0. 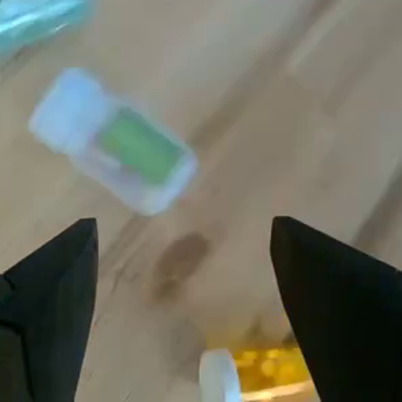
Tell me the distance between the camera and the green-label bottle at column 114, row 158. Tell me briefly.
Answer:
I'd estimate 163 millimeters.
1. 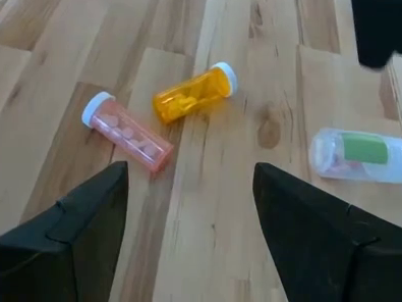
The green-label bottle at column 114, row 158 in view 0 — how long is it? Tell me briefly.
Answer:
63 millimeters or so.
